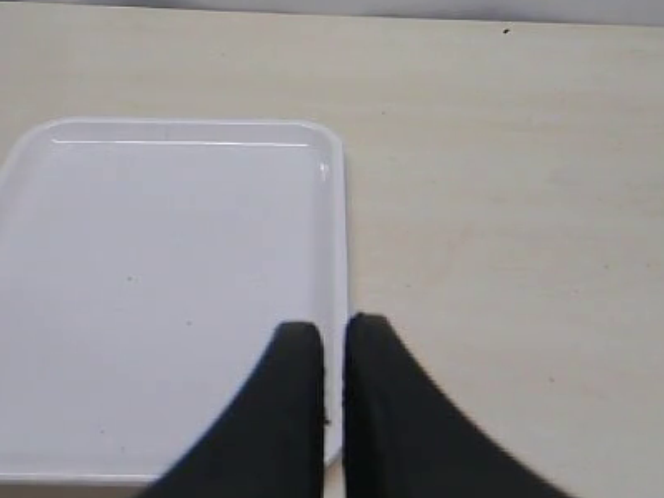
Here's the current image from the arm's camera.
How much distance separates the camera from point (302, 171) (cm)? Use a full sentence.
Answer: The estimated depth of point (302, 171) from the camera is 49.9 cm.
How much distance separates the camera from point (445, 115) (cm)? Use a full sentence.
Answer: The estimated depth of point (445, 115) from the camera is 56.2 cm.
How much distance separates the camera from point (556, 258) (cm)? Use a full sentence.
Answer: The estimated depth of point (556, 258) from the camera is 44.3 cm.
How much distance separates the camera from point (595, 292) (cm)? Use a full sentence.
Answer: The estimated depth of point (595, 292) from the camera is 42.1 cm.
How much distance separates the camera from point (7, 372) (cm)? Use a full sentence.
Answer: The estimated depth of point (7, 372) from the camera is 36.7 cm.
